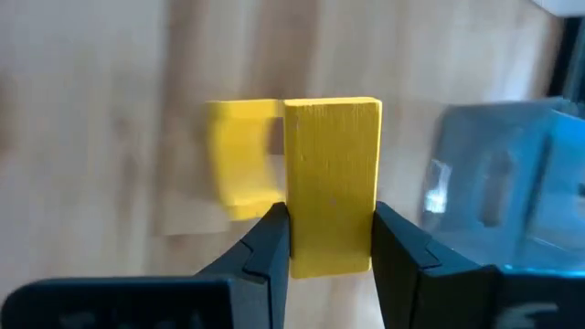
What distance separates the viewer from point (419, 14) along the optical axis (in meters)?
0.231

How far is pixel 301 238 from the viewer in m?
0.097

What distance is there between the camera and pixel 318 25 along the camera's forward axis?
7.49 inches

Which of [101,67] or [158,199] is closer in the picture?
[101,67]

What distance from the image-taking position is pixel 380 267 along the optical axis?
8.6 centimetres

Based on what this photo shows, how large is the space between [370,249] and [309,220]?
0.022m

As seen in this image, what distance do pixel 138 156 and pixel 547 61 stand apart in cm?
43.5

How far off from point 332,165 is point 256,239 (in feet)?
0.107

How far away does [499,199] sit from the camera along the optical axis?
32.0 centimetres

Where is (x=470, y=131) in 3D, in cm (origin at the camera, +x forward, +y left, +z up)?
(25.8, -15.0, 3.0)

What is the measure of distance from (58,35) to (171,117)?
57 millimetres

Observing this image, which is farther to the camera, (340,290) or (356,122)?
(340,290)

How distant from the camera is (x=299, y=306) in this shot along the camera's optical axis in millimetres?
228

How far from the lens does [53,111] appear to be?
0.133m

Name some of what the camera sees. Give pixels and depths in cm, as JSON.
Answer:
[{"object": "yellow block", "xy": [331, 200], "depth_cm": 9.4}]

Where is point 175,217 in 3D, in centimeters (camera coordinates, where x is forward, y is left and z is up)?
(16.9, 7.0, -3.0)

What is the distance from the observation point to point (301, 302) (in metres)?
0.227

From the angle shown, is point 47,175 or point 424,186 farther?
point 424,186
